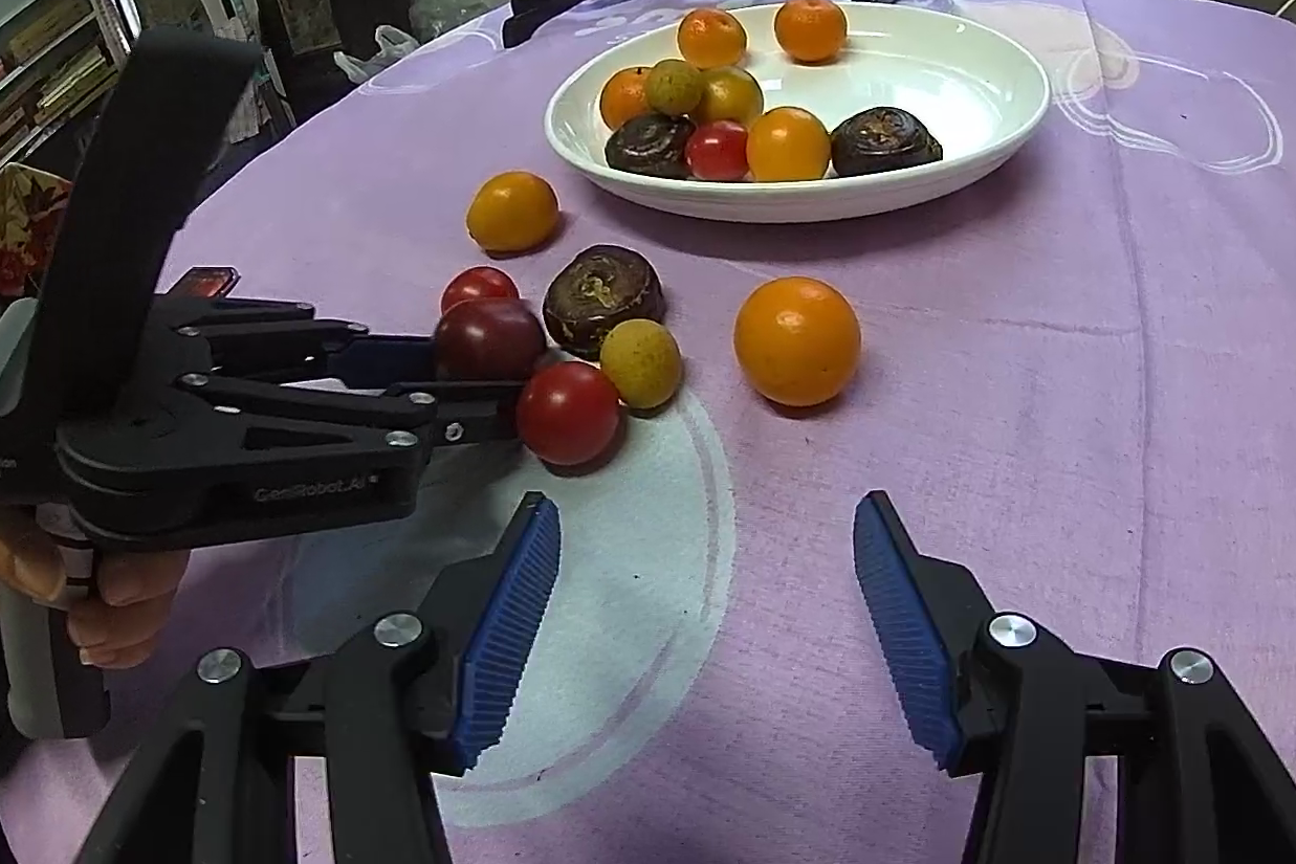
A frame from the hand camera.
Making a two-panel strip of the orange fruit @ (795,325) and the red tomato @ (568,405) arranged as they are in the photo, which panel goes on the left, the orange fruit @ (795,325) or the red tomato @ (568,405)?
the red tomato
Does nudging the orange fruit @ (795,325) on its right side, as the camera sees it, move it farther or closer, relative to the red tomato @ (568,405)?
closer
